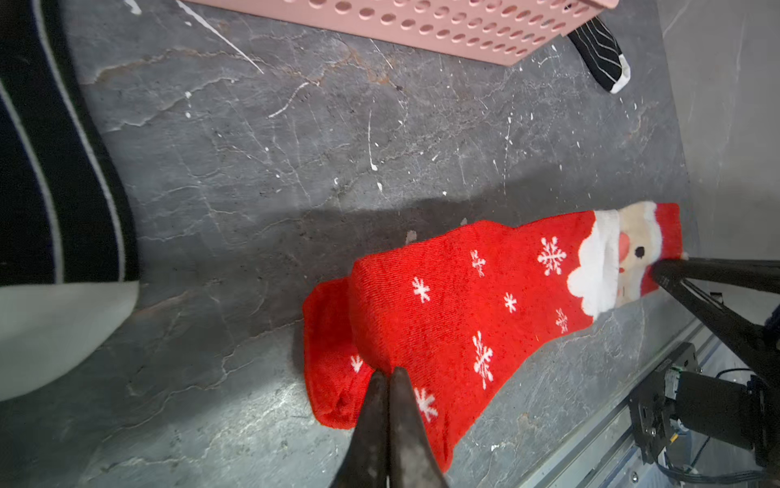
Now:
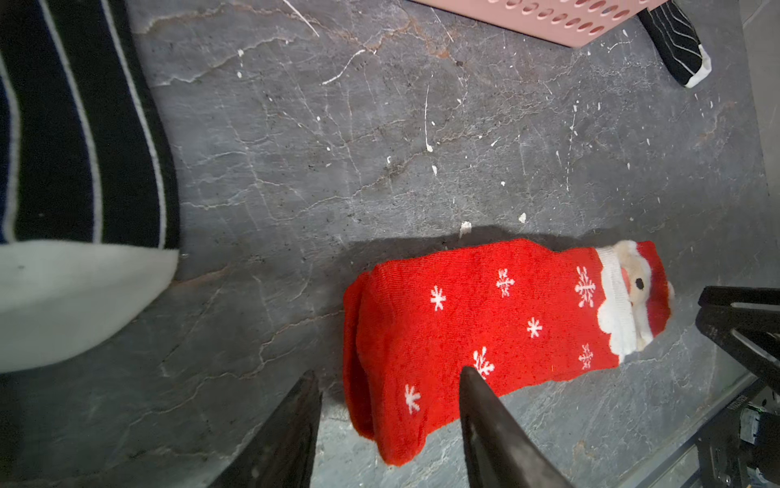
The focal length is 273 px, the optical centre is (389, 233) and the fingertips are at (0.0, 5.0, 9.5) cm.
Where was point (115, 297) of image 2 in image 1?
[79, 330]
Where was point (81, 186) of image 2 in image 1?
[39, 233]
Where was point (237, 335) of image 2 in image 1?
[200, 352]
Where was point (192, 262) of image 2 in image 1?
[153, 290]
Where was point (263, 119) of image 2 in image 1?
[213, 154]
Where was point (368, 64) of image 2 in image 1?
[312, 96]
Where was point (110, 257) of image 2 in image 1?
[72, 294]
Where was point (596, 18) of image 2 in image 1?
[519, 43]
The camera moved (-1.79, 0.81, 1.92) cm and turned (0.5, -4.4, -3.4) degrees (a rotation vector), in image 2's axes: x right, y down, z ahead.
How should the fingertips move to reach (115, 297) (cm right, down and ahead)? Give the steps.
Same point in image 1: (79, 330)
Lens distortion: small, but non-square pixels can throw off triangulation
Estimated depth: about 9.3 cm
Right of the camera = (x - centre x) * depth / focal length = (115 - 389) * 9.3 / 273 = -9.3 cm
Down from the camera = (y - centre y) * depth / focal length = (297 - 233) * 9.3 / 273 = 2.2 cm
From the fingertips = (right, down, depth) - fingertips = (-9.3, 2.2, 9.3) - (0.0, 5.0, 9.5) = (-9.3, -2.8, -0.2) cm
If I closed now, would that point be between the fingertips? no
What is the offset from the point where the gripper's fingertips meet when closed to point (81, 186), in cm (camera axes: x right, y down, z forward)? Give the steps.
Same point in image 1: (39, 233)
Lens distortion: small
With the camera's turn undone = (39, 233) rotated by (-0.5, 4.4, 3.4) degrees = (90, 217)
Parallax in y = 217 - 186 = 31 px
Pixels from centre = 217 - 233 = -16 px
Depth = (focal length * move down - pixels from centre * move ahead) / parallax = (273 * 0.81 - (-16) * 1.92) / 31 = (221.13 - (-30.72)) / 31 = 251.85 / 31 = 8.1 cm
Right of the camera = (x - centre x) * depth / focal length = (81 - 389) * 8.1 / 273 = -9.1 cm
Down from the camera = (y - centre y) * depth / focal length = (186 - 233) * 8.1 / 273 = -1.4 cm
From the fingertips = (right, down, depth) - fingertips = (-9.1, -1.4, 8.1) - (0.0, 5.0, 9.5) = (-9.1, -6.4, -1.4) cm
If I closed now, would that point be between the fingertips? no
